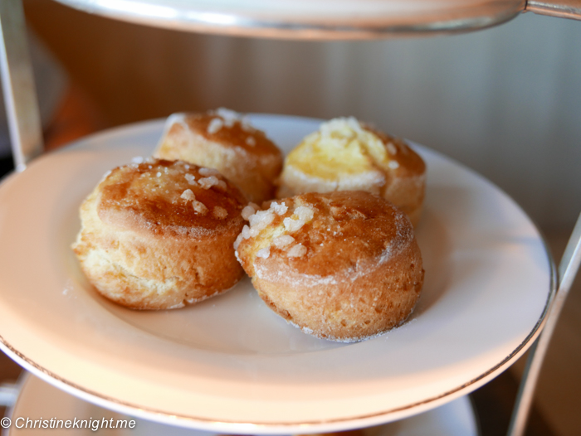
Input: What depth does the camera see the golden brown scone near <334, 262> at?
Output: 8.7 in
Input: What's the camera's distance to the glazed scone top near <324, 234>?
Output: 9.0 in
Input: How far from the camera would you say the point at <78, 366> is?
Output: 8.0 in
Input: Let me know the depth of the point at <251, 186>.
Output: 11.2 in
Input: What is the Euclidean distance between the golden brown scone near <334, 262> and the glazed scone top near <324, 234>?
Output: 0.4 in
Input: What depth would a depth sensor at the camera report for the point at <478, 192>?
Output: 11.8 in
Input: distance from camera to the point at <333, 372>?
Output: 8.3 in
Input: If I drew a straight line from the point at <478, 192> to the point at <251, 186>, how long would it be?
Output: 3.5 in
